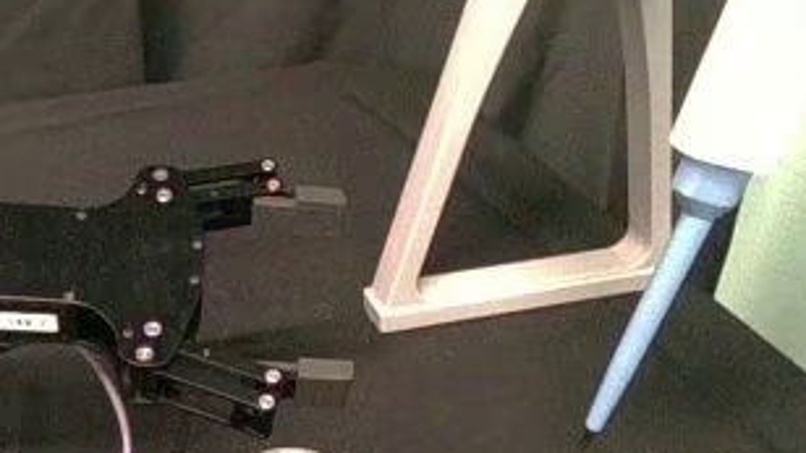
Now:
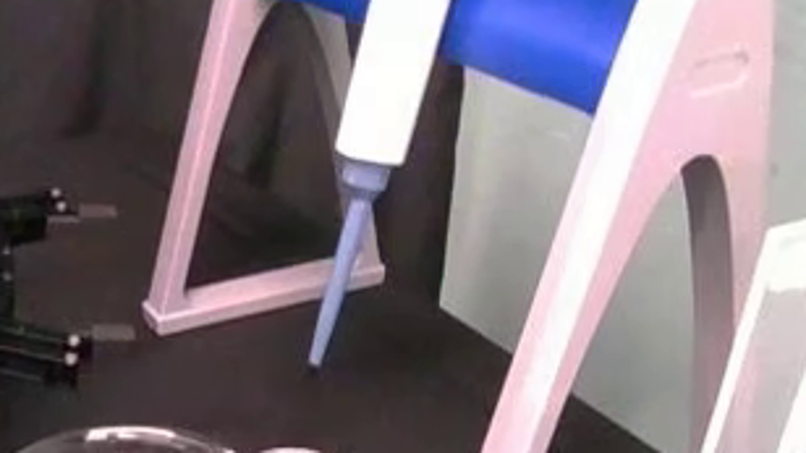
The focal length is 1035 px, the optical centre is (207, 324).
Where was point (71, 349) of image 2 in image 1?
[268, 388]
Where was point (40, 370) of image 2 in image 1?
[225, 409]
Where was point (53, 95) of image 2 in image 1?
[281, 15]
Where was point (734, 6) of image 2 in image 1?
out of view
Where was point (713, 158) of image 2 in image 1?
out of view
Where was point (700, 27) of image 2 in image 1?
out of view
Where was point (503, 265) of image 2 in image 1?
out of view
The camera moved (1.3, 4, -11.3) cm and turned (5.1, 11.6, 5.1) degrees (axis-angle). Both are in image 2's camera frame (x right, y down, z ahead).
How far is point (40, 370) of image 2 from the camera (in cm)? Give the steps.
In image 1: (225, 409)
Lens distortion: small
With the camera's turn undone = (225, 409) rotated by (-5.1, -11.6, -5.1) degrees = (24, 513)
Shift in y = 513 - 370 = 143 px
Pixels from centre = 513 - 324 = 189 px
Depth = (focal length · move down - pixels from centre · move ahead) / shift = (1035 · 4 - 189 · (-11.3)) / 143 = (4140 - (-2135.7)) / 143 = 6275.7 / 143 = 43.9 cm
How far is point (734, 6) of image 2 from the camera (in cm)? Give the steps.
In image 1: out of view, so can't triangulate
Depth ≈ 32.5 cm
